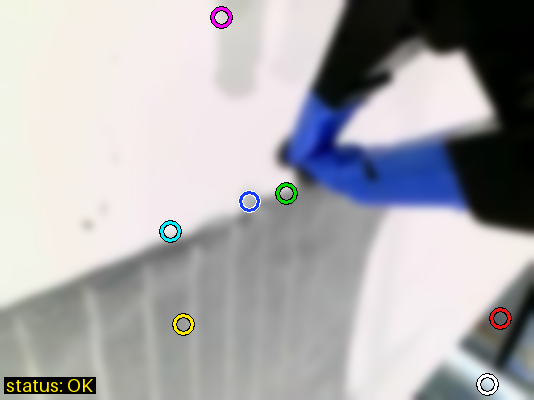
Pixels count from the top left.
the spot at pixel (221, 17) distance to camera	15.1cm.
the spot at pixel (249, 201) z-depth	19.8cm.
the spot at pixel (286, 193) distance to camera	21.4cm.
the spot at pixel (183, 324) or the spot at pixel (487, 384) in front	The spot at pixel (183, 324).
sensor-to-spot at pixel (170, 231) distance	17.3cm.
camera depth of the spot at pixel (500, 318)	111.8cm.
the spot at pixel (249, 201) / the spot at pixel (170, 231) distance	4.6cm.
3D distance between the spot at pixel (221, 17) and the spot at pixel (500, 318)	127.6cm.
